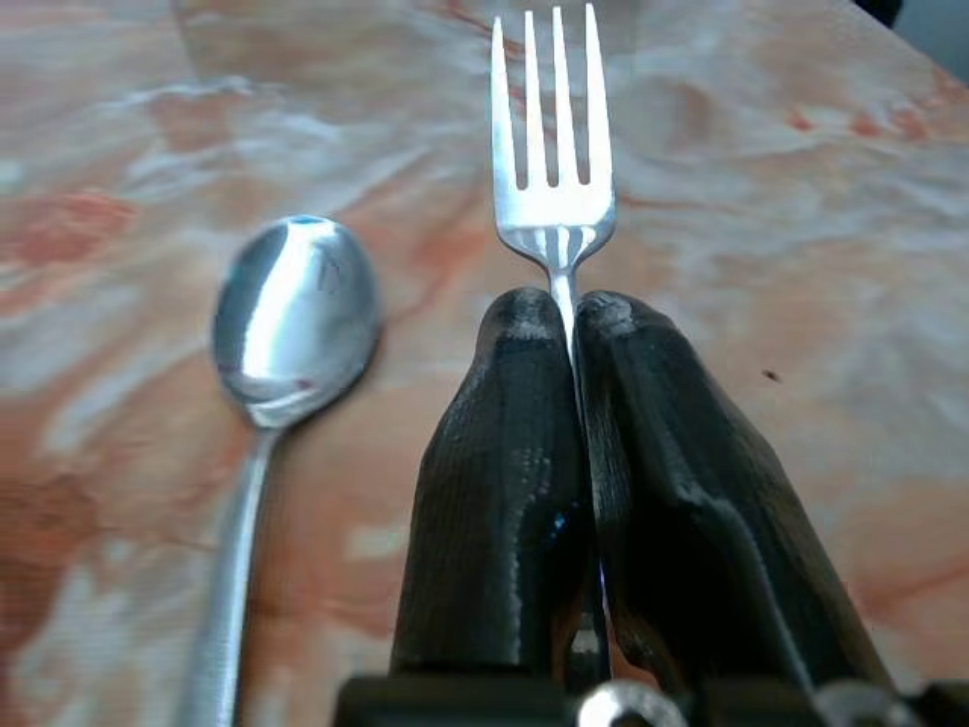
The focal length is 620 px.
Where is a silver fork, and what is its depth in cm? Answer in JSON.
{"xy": [560, 223], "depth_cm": 13.2}
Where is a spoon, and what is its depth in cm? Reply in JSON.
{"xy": [297, 317], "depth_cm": 14.7}
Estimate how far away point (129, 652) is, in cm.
11.1
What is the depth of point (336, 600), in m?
0.11
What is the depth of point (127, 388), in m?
0.15
